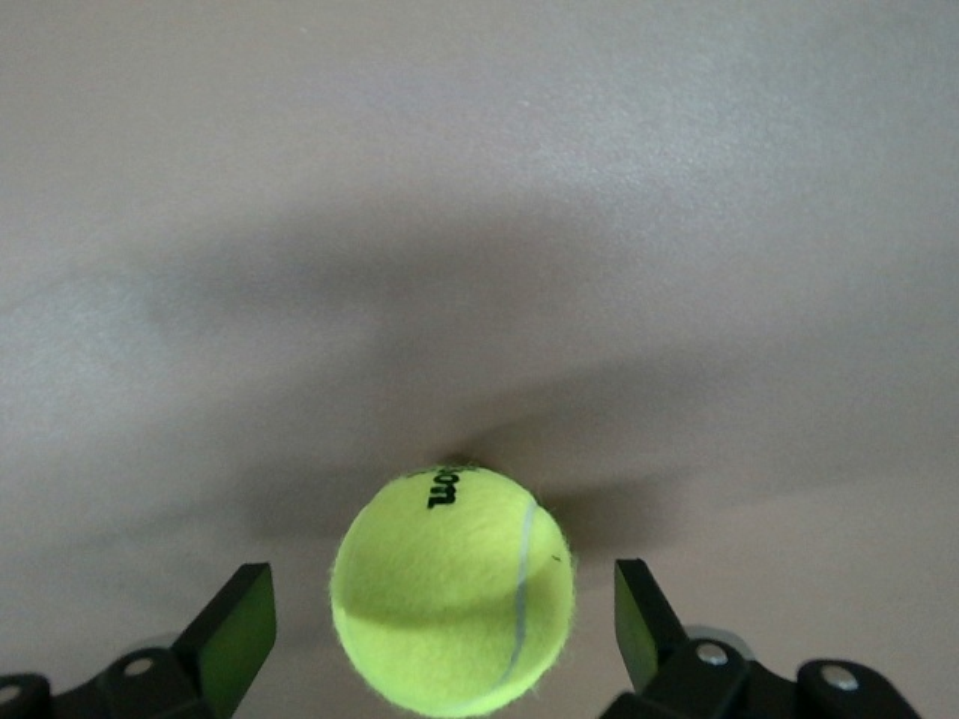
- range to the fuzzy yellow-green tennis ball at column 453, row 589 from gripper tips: 2.1 centimeters
